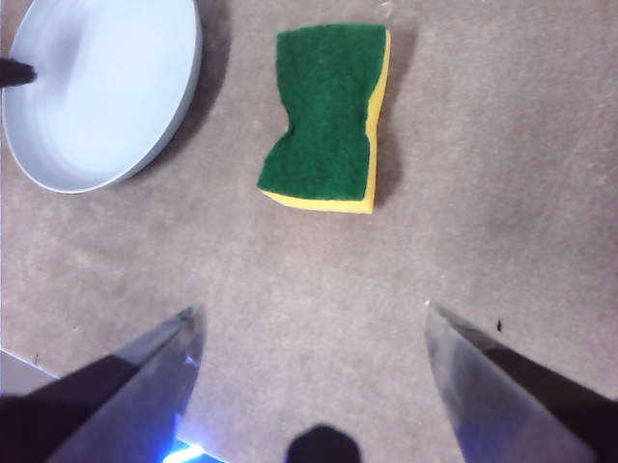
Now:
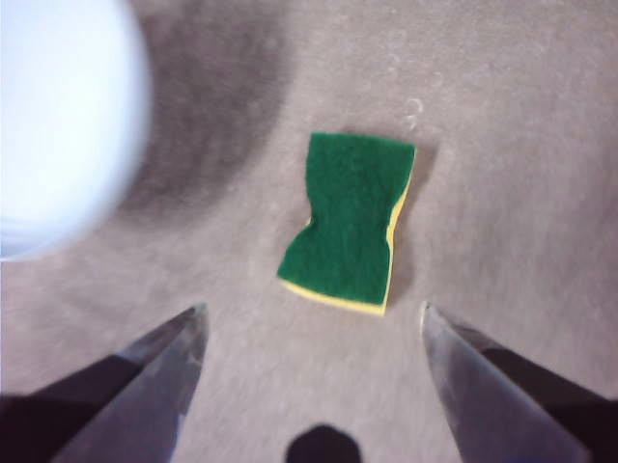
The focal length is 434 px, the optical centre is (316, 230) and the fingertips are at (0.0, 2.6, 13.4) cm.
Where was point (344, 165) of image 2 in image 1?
[312, 59]
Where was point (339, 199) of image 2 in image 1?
[311, 97]
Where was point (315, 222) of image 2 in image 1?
[292, 128]
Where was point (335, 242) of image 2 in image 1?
[311, 142]
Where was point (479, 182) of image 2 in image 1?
[465, 61]
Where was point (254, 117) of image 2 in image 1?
[226, 37]
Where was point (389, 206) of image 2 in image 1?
[365, 97]
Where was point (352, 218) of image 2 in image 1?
[324, 114]
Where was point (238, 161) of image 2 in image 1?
[217, 85]
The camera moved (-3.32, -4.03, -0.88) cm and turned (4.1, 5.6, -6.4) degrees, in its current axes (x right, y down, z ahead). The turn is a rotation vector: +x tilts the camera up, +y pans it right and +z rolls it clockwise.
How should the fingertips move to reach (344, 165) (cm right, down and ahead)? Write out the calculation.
In image 1: (312, 59)
Lens distortion: small
Corrected for the turn = (312, 59) rotated by (-4.1, -5.6, 6.4) degrees = (287, 92)
Shift in y = 92 − 165 = -73 px
Pixels from centre = 92 − 230 = -138 px
Depth = (focal length × move down − pixels from centre × move ahead) ÷ shift = (434 × (-4.03) − (-138) × (-0.88)) ÷ (-73) = (-1749.02 − 121.44) ÷ (-73) = -1870.46 ÷ (-73) = 25.6 cm
Right of the camera = (x − centre x) × depth ÷ focal length = (344 − 316) × 25.6 ÷ 434 = 1.7 cm
Down from the camera = (y − centre y) × depth ÷ focal length = (165 − 230) × 25.6 ÷ 434 = -3.8 cm
From the fingertips = (right, down, depth) − fingertips = (1.7, -3.8, 25.6) − (0.0, 2.6, 13.4) = (1.7, -6.4, 12.2) cm
If I closed now, would that point be between the fingertips? no
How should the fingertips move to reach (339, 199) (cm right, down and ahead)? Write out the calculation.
In image 1: (311, 97)
Lens distortion: small
Corrected for the turn = (311, 97) rotated by (-4.1, -5.6, 6.4) degrees = (282, 128)
Shift in y = 128 − 199 = -71 px
Pixels from centre = 128 − 230 = -102 px
Depth = (focal length × move down − pixels from centre × move ahead) ÷ shift = (434 × (-4.03) − (-102) × (-0.88)) ÷ (-71) = (-1749.02 − 89.76) ÷ (-71) = -1838.78 ÷ (-71) = 25.9 cm
Right of the camera = (x − centre x) × depth ÷ focal length = (339 − 316) × 25.9 ÷ 434 = 1.4 cm
Down from the camera = (y − centre y) × depth ÷ focal length = (199 − 230) × 25.9 ÷ 434 = -1.8 cm
From the fingertips = (right, down, depth) − fingertips = (1.4, -1.8, 25.9) − (0.0, 2.6, 13.4) = (1.4, -4.4, 12.5) cm
If I closed now, would that point be between the fingertips? no
